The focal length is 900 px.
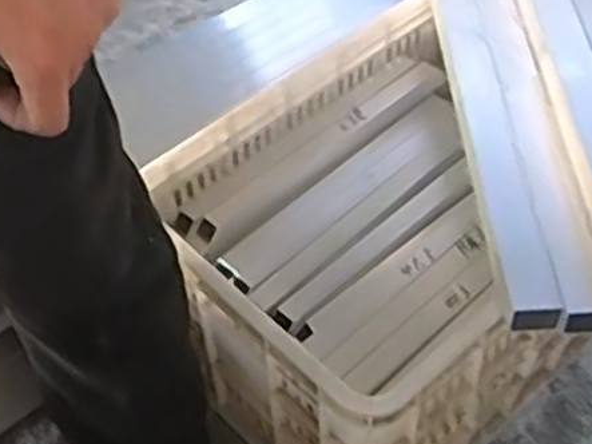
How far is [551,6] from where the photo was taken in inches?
36.21

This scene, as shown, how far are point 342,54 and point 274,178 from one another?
0.15 m

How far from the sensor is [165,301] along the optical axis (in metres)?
0.68

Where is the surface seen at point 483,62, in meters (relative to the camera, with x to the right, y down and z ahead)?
(0.184, -0.157, 0.904)

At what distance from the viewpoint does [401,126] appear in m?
1.02

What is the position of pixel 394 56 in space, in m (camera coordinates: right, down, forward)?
(0.112, -0.188, 1.039)

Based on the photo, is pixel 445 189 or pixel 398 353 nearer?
pixel 398 353

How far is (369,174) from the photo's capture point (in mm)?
1000

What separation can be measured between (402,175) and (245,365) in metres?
0.29

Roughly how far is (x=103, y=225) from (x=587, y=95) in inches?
18.42

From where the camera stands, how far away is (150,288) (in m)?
0.65

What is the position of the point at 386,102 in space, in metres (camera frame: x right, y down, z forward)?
(0.101, -0.133, 1.017)

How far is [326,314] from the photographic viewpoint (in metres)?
0.84

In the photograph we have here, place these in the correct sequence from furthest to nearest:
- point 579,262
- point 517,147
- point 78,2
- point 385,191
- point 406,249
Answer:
1. point 385,191
2. point 406,249
3. point 517,147
4. point 579,262
5. point 78,2

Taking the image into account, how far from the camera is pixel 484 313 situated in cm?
72.6

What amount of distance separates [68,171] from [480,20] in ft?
1.87

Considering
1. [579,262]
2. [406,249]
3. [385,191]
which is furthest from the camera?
[385,191]

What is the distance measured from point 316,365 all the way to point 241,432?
263mm

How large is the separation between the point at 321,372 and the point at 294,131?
0.35 m

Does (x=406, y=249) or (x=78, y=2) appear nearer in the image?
(x=78, y=2)

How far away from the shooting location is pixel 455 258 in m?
0.85

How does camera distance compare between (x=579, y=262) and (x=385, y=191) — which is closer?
(x=579, y=262)

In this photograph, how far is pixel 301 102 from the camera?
3.162 feet
